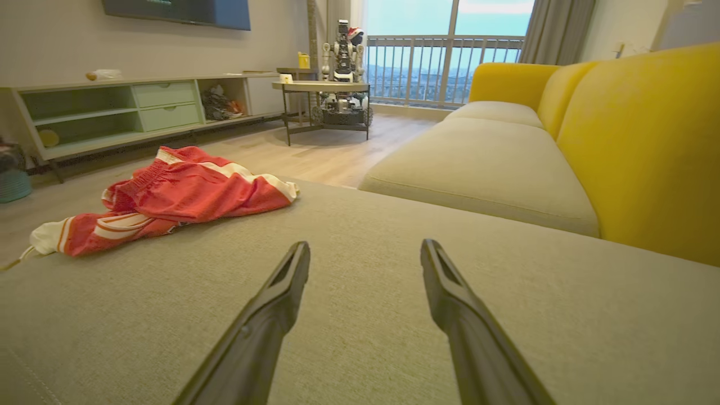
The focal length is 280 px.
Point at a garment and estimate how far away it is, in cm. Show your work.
Pixel: (180, 194)
Opposite edges: (146, 166), (162, 235)
Apparent size = sqrt((162 - 146)^2 + (235 - 166)^2) = 71 px
Actual size ≈ 10.1 cm
Distance from the camera = focal length * actual size / apparent size = 280 * 10.1 / 71 = 39.8 cm
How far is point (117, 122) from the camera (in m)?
1.852
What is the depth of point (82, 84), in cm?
150.2
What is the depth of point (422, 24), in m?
3.557
